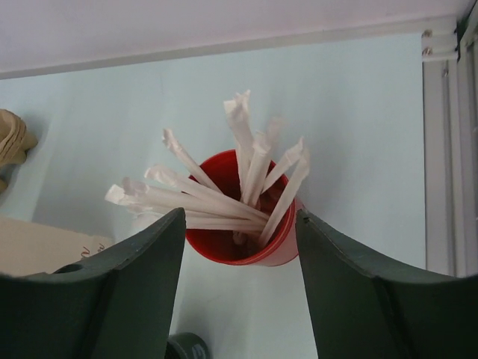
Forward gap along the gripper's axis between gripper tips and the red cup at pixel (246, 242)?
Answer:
3.9 inches
